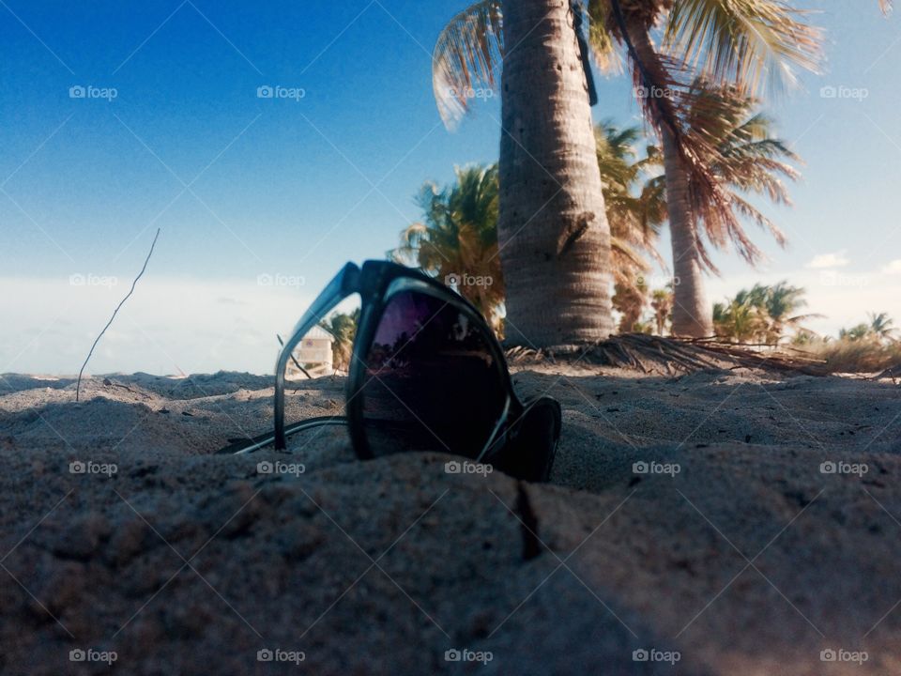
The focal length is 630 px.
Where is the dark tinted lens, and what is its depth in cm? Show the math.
Position in the image: (431, 379)
Edges: (419, 293), (440, 449)
Size in the image = √((440 - 419)² + (449 - 293)²) = 157 px
Real size ≈ 5.6 cm
Distance from the camera = focal length × real size / size in the image = 630 × 5.6 / 157 = 22.5 cm
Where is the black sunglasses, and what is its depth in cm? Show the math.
Position in the image: (422, 376)
Edges: (301, 317), (555, 444)
Size in the image = √((555 - 301)² + (444 - 317)²) = 284 px
Real size ≈ 10.1 cm
Distance from the camera = focal length × real size / size in the image = 630 × 10.1 / 284 = 22.4 cm
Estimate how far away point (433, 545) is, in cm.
16.5
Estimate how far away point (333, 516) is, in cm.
17.0
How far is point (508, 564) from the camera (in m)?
0.16
